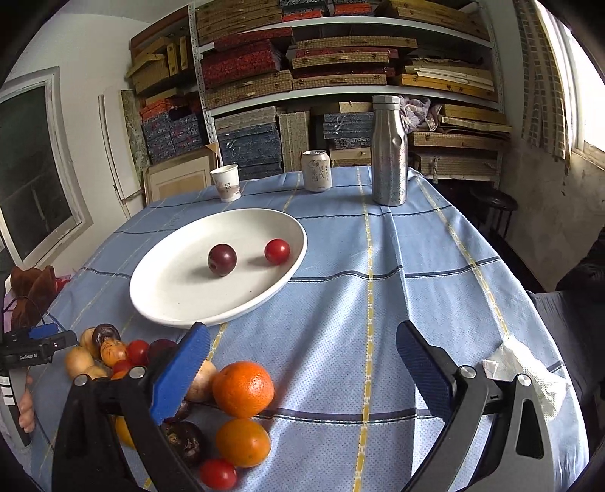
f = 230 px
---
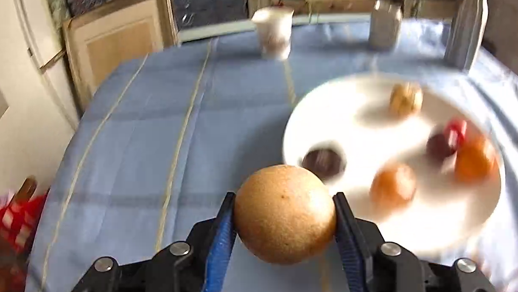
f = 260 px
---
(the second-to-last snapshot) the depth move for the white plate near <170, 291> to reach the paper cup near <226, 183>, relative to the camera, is farther
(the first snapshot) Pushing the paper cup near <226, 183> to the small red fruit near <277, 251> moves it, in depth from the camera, closer
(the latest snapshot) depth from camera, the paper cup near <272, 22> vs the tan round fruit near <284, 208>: farther
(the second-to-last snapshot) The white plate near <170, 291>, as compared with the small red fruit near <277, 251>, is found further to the left in the image.
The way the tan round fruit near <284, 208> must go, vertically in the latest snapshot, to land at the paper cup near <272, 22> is up.
